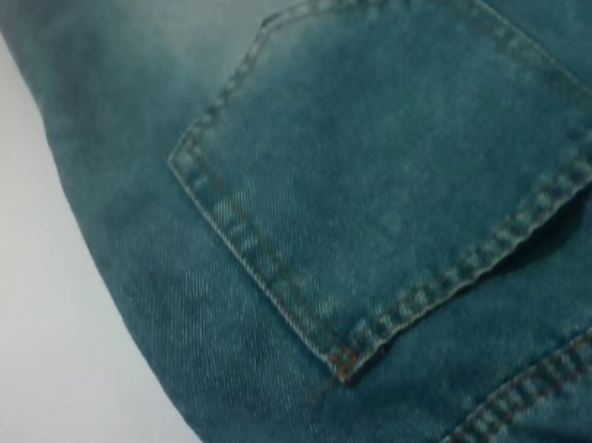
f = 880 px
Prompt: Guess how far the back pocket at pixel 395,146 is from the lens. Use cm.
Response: Roughly 29.4 centimetres from the viewpoint.

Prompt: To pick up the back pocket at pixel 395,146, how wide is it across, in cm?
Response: 12.5 centimetres wide.

